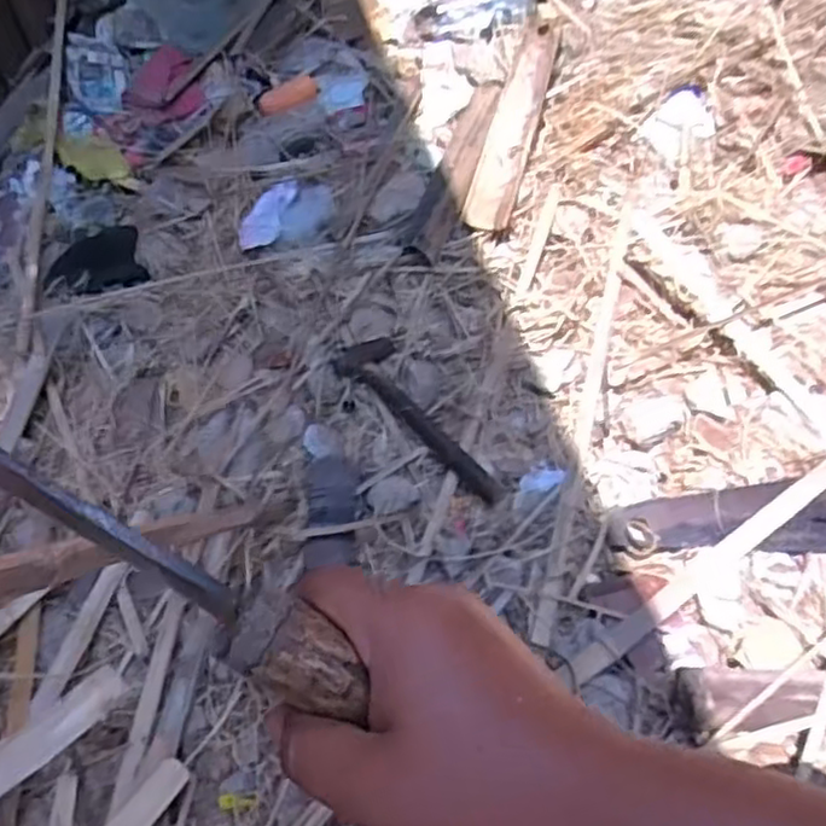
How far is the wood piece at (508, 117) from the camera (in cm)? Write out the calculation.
Opposite edges: (549, 24), (480, 230)
Physical size parallel to the image plane: about 28.2 cm
Size in pixels = sqrt((549 - 480)^2 + (230 - 24)^2) = 217 px
Focal length: about 820 px
Distance = focal length * physical size / size in pixels = 820 * 28.2 / 217 = 106.6 cm
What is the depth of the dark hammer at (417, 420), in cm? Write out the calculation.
Opposite edges: (342, 349), (502, 492)
Physical size parallel to the image plane: about 21.7 cm
Size in pixels = sqrt((502 - 342)^2 + (492 - 349)^2) = 215 px
Distance = focal length * physical size / size in pixels = 820 * 21.7 / 215 = 82.8 cm
